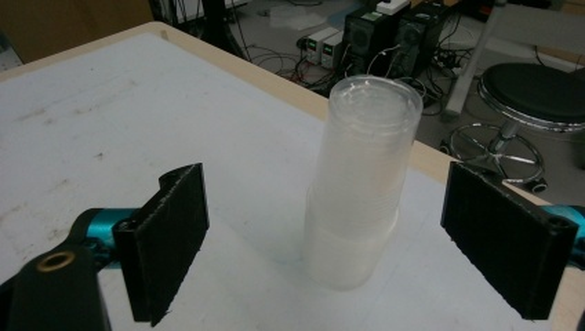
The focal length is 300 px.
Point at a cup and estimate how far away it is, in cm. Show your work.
Pixel: (353, 191)
Edge pixels: (315, 173), (400, 192)
Size in the image = √((400 - 315)² + (192 - 173)²) = 87 px
True size ≈ 5.6 cm
Distance from the camera = focal length × true size / size in the image = 300 × 5.6 / 87 = 19.3 cm
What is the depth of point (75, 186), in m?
0.35
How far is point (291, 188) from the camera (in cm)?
35.3
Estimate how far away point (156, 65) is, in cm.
55.0
